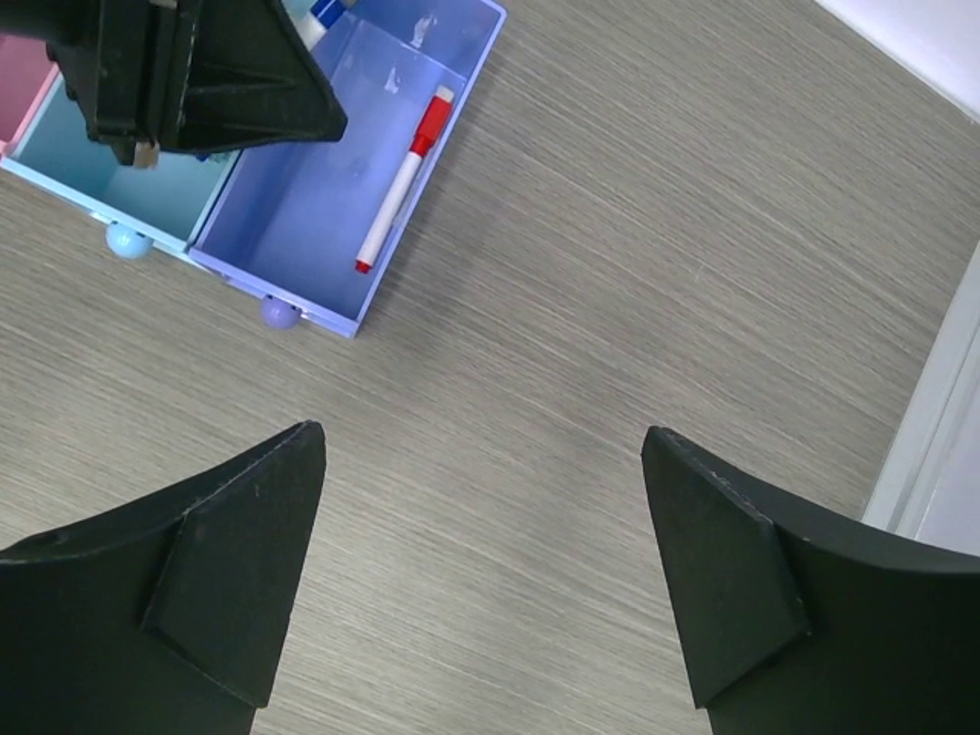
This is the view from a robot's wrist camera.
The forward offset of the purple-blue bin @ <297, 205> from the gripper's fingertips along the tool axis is 19 centimeters.
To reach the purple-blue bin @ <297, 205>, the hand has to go left.
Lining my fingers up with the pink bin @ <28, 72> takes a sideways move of 23 centimeters left.
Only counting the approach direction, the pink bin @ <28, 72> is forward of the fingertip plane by 22 centimeters.
